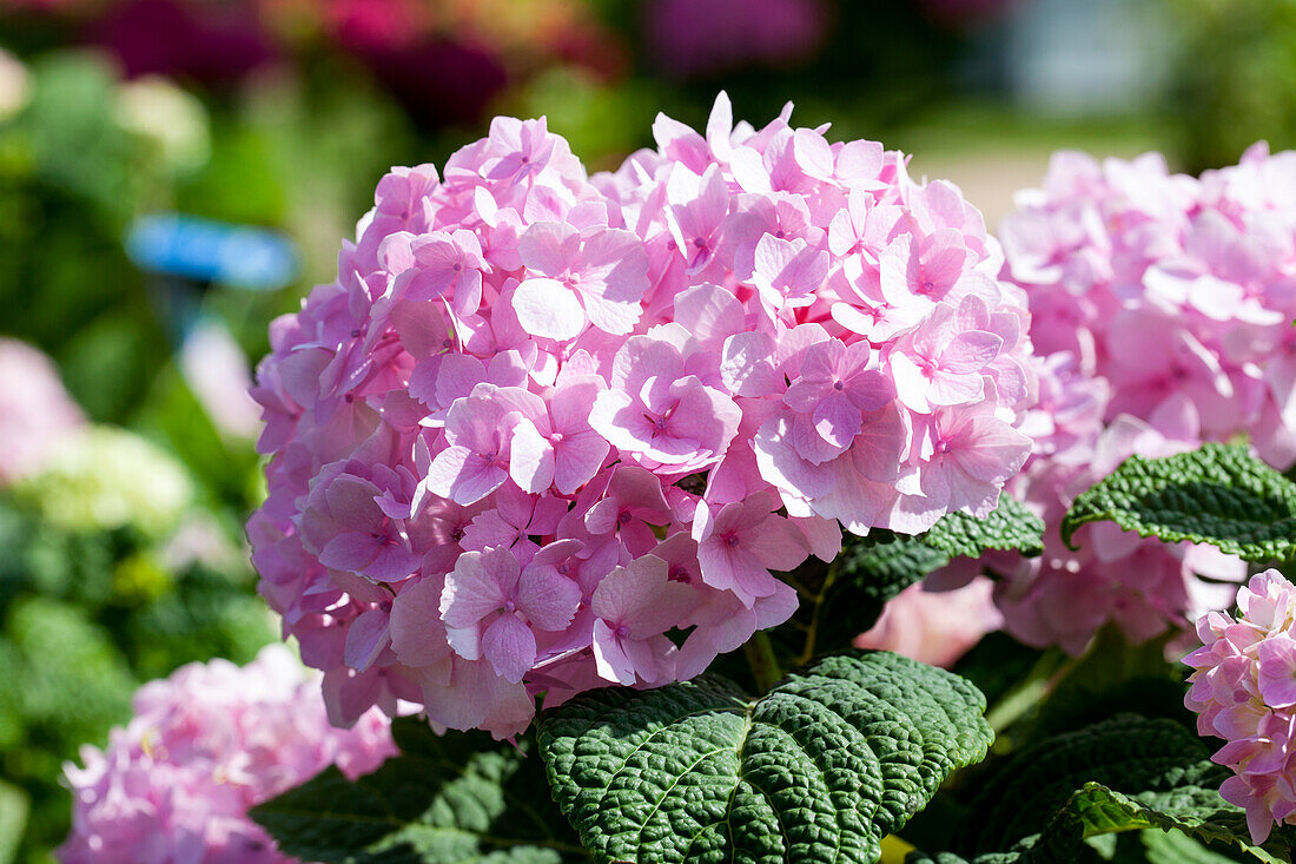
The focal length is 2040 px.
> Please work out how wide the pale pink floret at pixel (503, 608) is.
3.1 cm
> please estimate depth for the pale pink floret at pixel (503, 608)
Somewhere near 47.1 cm.
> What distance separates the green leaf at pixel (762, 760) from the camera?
Roughly 46.2 cm from the viewpoint.
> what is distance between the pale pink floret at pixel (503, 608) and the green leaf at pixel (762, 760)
approx 6.9 cm
